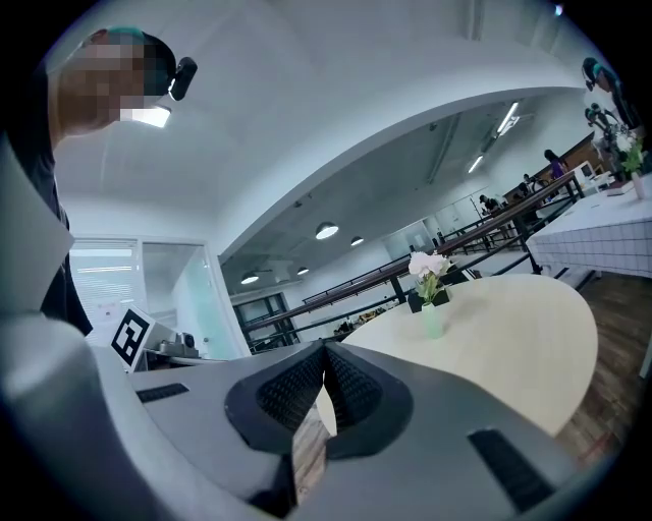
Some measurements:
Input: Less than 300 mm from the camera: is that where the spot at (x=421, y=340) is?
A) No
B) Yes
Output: A) No
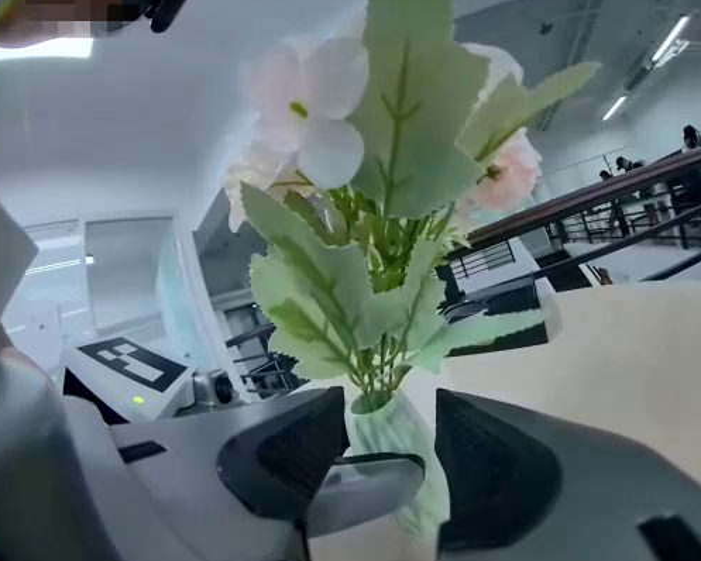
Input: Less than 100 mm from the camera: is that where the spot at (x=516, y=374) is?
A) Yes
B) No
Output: B) No
